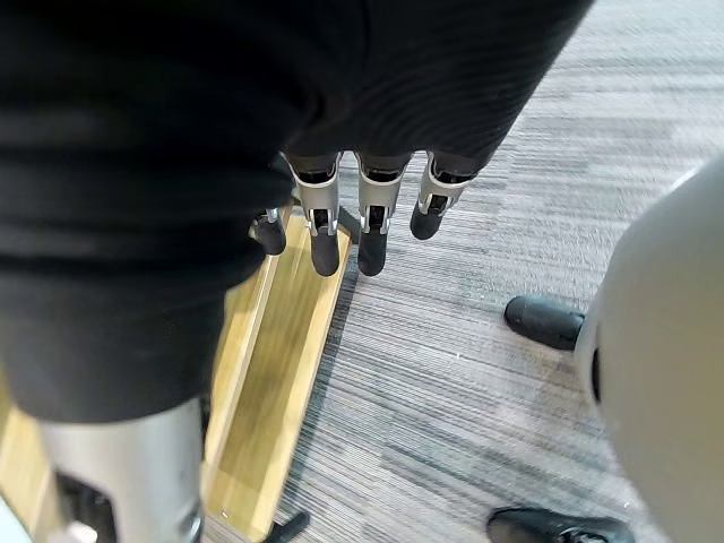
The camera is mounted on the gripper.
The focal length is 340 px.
Query: Depth of pixel [661, 87] from the viewer?
Result: 48.3 centimetres
Query: From the camera, how far is pixel [714, 179]?
Result: 13.8 centimetres
Query: How far into the scene is pixel [697, 404], counting from the camera?
Result: 14.3 centimetres
